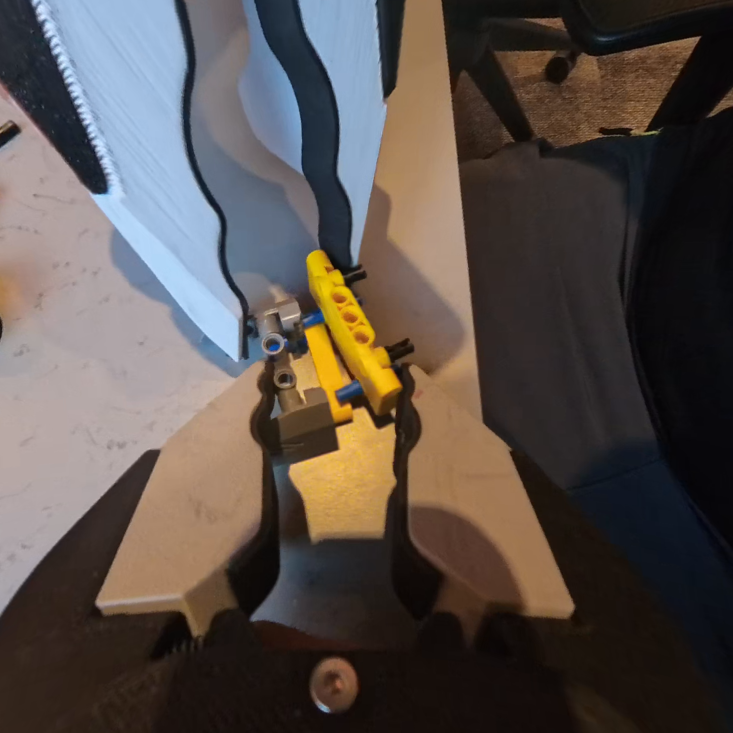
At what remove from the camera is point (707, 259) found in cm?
22.4

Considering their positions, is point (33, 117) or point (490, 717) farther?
point (33, 117)

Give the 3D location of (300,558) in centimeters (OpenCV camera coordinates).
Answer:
(-2.3, 6.8, 13.2)

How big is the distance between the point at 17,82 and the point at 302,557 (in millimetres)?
137

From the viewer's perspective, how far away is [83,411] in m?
0.14

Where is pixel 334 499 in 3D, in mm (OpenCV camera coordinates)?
(-12, 49, 140)

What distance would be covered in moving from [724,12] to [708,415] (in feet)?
0.82

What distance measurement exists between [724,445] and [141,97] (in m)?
0.28

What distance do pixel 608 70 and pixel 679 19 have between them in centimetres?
112.8

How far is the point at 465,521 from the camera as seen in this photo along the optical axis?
0.07m

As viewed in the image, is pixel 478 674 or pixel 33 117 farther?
pixel 33 117

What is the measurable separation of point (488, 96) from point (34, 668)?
1129 millimetres

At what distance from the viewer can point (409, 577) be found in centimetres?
7.1

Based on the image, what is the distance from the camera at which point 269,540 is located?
0.07m

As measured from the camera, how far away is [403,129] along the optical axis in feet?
0.64

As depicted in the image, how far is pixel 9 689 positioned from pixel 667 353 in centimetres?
29.9

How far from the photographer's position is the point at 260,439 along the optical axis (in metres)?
0.10

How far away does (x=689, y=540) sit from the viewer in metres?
0.24

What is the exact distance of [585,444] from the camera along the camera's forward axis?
263 mm

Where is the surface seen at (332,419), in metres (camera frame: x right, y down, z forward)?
(-0.012, 0.018, 0.129)
